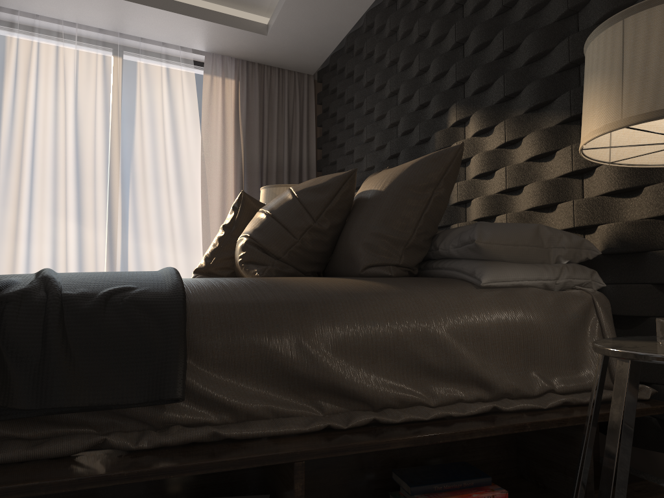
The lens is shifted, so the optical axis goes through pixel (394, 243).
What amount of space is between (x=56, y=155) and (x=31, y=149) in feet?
0.56

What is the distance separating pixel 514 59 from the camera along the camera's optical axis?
7.98 feet

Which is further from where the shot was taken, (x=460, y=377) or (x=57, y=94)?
(x=57, y=94)

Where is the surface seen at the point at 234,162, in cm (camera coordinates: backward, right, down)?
(-475, -133, -67)

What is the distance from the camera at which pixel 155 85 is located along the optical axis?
14.5 feet

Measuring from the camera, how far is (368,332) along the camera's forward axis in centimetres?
142

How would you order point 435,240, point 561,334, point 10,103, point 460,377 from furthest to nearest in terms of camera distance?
point 10,103 → point 435,240 → point 561,334 → point 460,377

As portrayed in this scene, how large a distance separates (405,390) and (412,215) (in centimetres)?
70

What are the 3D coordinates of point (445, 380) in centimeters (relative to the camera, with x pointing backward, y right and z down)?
(-149, 13, 36)

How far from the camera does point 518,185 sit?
7.65 ft

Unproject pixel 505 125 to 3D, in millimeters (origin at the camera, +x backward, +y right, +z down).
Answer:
(-2413, 469, -499)

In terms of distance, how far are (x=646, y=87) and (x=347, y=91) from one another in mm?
3473

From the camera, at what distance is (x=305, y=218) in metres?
2.04

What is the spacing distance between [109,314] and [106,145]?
11.5ft

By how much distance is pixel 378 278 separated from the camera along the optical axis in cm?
174

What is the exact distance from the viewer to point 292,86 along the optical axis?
505 cm

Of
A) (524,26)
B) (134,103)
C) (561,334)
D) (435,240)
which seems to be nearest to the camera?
(561,334)

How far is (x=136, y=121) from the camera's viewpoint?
14.1ft

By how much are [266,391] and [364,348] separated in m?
0.25

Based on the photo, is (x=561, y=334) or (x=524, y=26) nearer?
(x=561, y=334)

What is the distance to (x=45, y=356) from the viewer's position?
110 centimetres

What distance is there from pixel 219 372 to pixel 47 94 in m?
3.68

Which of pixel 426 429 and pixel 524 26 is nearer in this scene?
pixel 426 429
